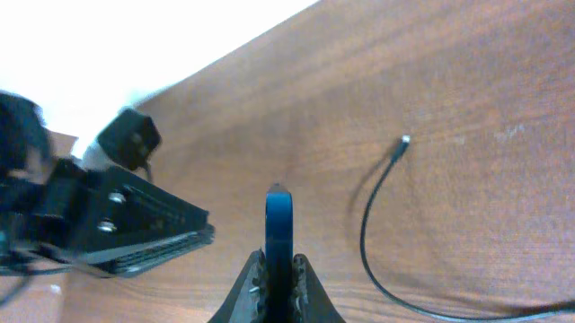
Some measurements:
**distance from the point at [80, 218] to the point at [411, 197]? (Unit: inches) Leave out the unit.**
10.9

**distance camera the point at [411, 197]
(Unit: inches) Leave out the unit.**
11.4

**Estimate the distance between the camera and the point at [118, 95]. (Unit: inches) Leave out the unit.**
25.6

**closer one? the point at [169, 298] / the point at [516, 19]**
point at [516, 19]

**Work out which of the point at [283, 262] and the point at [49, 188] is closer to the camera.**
point at [283, 262]

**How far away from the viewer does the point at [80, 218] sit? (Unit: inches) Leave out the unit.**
7.3

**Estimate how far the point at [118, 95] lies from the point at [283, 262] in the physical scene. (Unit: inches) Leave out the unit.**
27.7

